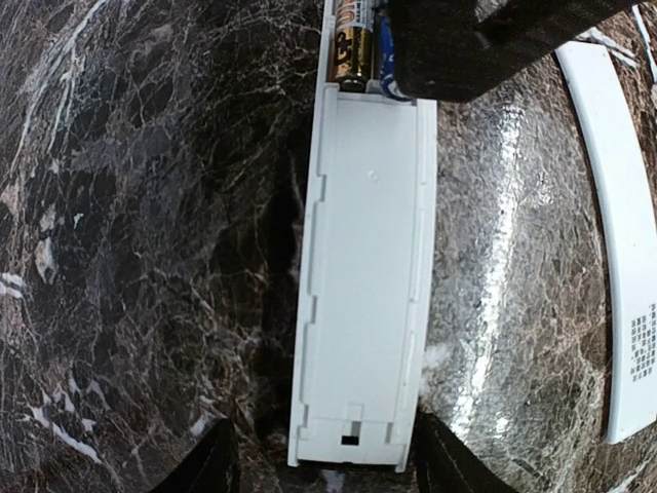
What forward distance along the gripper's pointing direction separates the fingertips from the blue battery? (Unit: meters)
0.020 meters

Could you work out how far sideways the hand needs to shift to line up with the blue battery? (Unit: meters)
Right 0.013 meters

